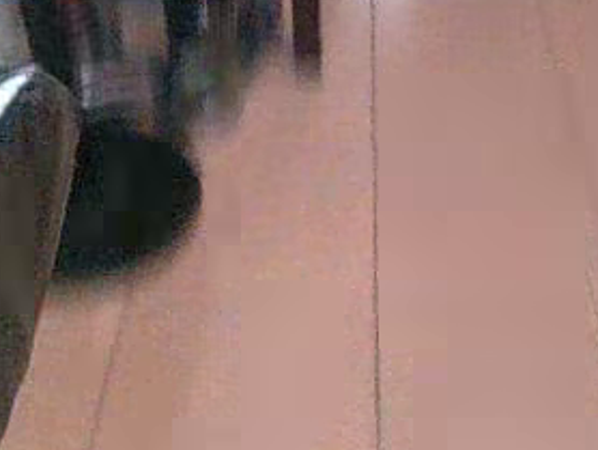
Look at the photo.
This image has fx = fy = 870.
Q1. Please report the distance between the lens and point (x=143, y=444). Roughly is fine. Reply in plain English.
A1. From the viewpoint of this photo, point (x=143, y=444) is 942 mm away.

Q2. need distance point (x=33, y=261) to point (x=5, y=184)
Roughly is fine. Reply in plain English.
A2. Going straight from point (x=33, y=261) to point (x=5, y=184) covers 16 mm.

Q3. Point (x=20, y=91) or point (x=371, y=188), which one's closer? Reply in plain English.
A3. Between point (x=371, y=188) and point (x=20, y=91), the one more in the foreground is point (x=20, y=91).

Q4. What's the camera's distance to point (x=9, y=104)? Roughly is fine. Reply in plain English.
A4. The camera sees point (x=9, y=104) at a depth of 79 mm.

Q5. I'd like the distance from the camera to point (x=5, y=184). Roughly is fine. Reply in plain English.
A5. Seen from the camera, point (x=5, y=184) lies at a depth of 75 mm.

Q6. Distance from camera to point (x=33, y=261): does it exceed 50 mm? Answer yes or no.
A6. Yes.

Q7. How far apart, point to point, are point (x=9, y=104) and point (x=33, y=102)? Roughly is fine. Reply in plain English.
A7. The segment joining point (x=9, y=104) and point (x=33, y=102) has a length of 3 mm.

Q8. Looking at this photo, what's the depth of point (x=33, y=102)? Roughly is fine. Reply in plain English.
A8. The distance from the camera to point (x=33, y=102) comes out to 81 mm.

